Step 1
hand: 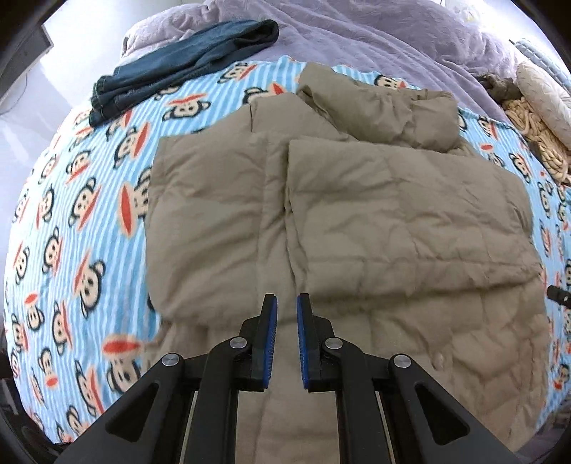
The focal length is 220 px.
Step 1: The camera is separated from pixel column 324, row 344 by 71 mm.
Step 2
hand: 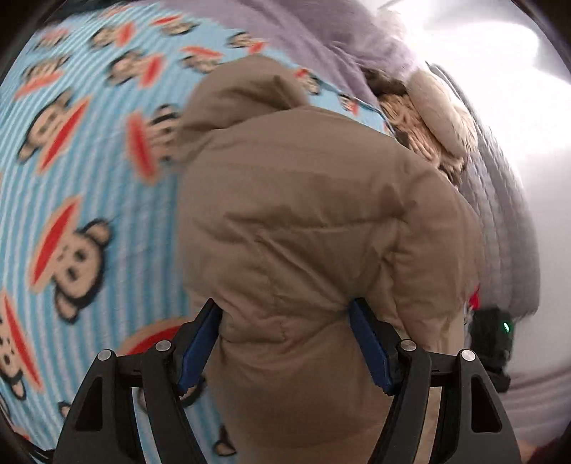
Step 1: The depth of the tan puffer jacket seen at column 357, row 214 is 168 mm.
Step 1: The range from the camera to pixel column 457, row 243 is 154 mm.
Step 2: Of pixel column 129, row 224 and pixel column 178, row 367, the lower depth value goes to pixel column 178, row 367.
